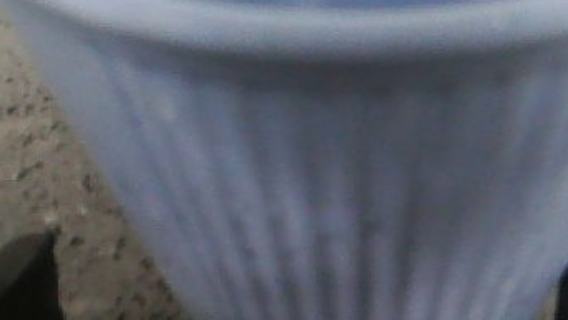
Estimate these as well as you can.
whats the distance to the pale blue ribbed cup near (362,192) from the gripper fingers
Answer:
5.3 cm.
